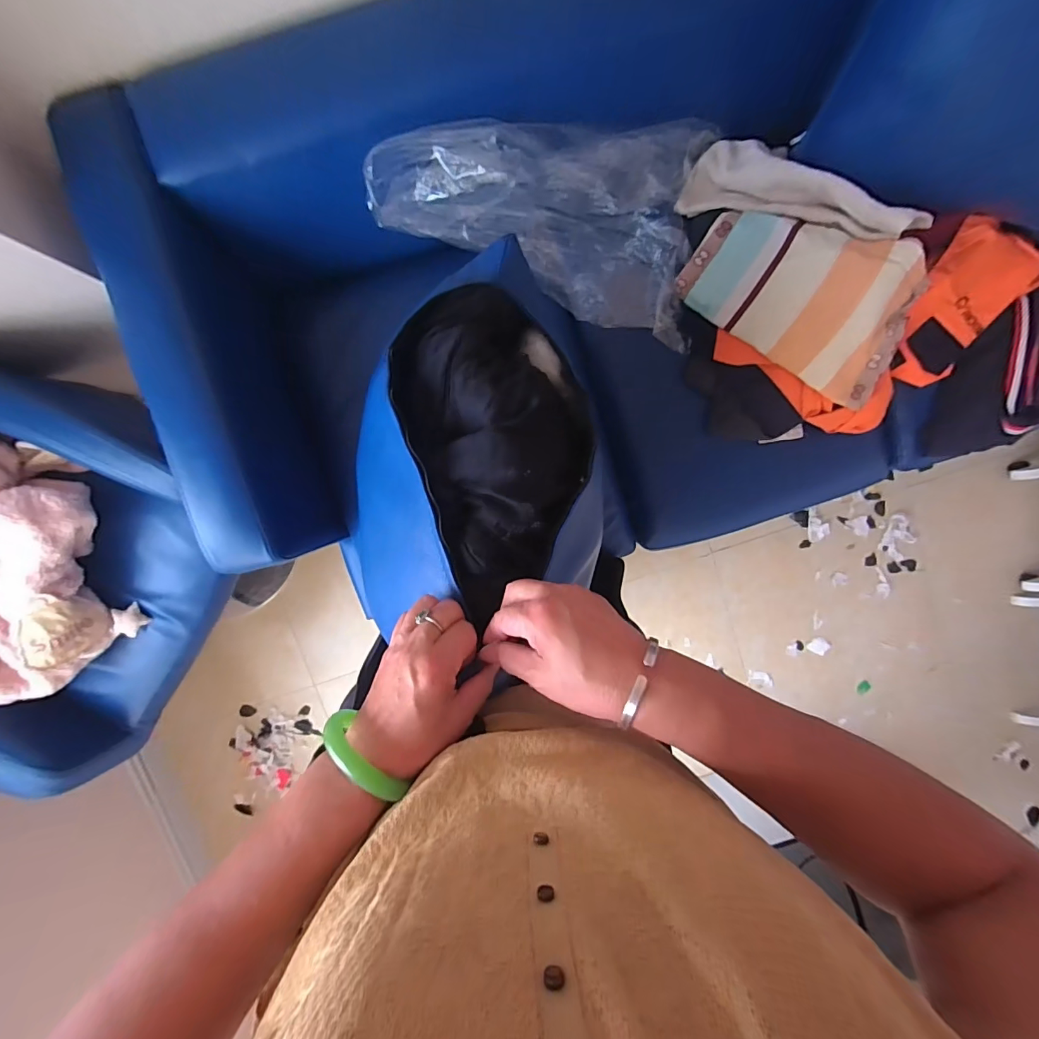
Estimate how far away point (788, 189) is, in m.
0.678
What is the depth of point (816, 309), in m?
0.691
